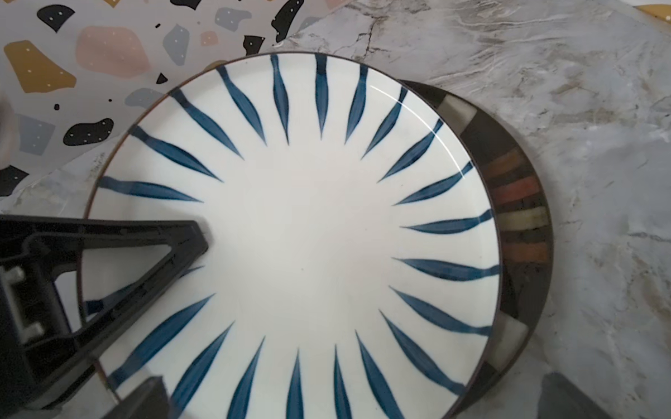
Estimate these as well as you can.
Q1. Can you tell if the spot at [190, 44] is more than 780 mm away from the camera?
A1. no

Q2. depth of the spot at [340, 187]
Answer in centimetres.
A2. about 22.4 cm

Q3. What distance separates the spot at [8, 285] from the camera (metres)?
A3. about 0.140 m

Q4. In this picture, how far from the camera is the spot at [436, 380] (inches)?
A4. about 6.9 in

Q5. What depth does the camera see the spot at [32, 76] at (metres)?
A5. about 0.358 m

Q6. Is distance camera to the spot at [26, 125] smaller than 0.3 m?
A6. no

